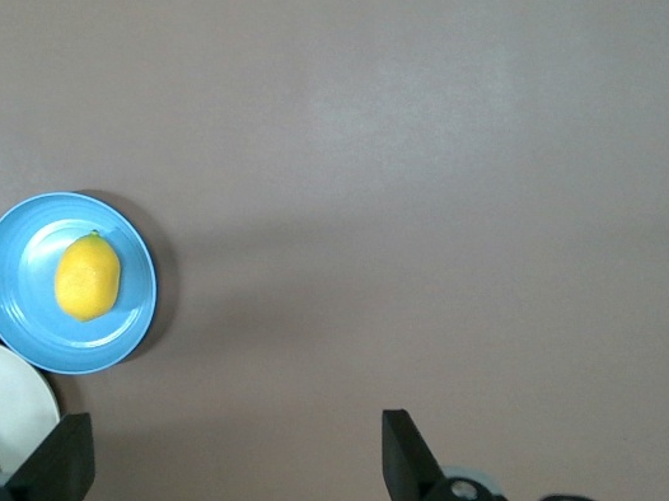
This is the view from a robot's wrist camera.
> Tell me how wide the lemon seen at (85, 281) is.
69 millimeters
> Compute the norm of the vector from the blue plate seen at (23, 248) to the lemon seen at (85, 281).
113 millimeters
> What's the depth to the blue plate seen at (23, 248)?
538 millimeters
